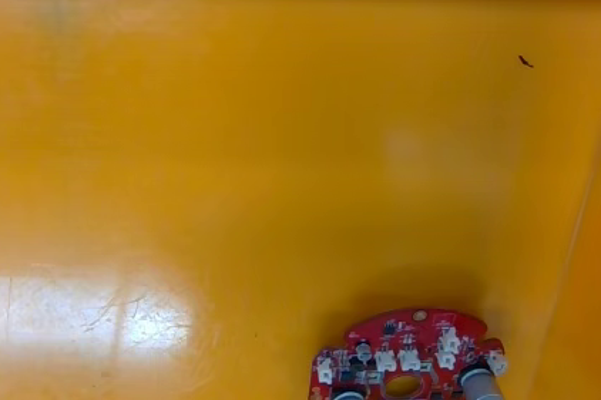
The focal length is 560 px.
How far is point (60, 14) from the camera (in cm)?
20.6
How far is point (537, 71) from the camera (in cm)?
22.3
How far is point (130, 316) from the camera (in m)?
0.257
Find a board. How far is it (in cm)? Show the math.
Pixel: (402, 367)
Edges: (310, 386), (505, 352)
Apparent size = √((505 - 310)² + (386 - 352)²) = 198 px
Physical size ≈ 9.3 cm
Depth = focal length · physical size / apparent size = 560 · 9.3 / 198 = 26.3 cm
